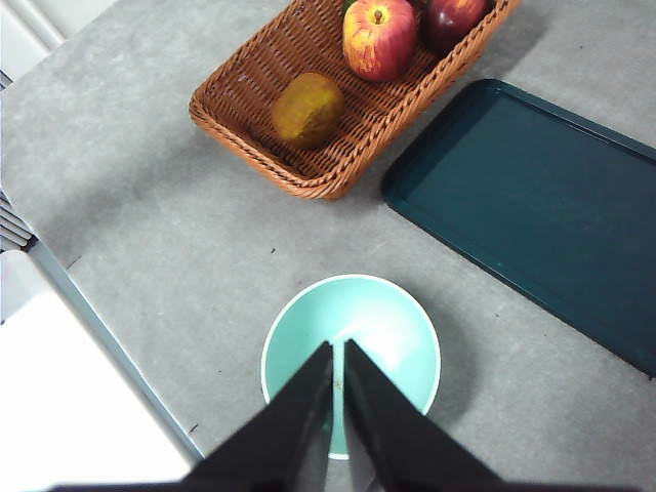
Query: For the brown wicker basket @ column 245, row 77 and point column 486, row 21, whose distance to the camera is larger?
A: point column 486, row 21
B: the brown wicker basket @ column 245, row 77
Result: B
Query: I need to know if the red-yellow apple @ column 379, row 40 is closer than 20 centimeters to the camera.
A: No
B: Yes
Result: A
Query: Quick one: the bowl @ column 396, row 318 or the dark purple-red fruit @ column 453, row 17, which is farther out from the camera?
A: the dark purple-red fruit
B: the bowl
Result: A
